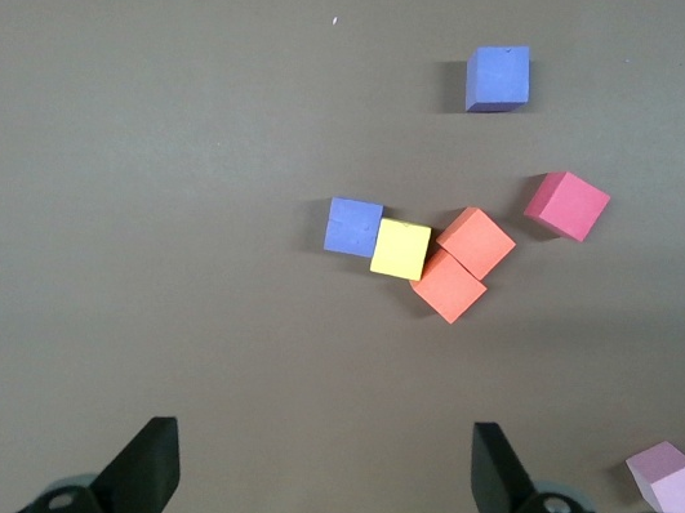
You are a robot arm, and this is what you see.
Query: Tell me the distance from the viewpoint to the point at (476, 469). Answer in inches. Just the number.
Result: 5.7
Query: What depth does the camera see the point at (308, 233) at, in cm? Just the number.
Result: 64.1
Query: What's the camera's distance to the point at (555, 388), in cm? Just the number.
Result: 65.0
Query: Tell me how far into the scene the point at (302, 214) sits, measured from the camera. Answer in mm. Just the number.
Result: 639
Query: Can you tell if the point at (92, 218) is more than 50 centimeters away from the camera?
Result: yes
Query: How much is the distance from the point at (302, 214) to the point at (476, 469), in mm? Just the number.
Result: 516
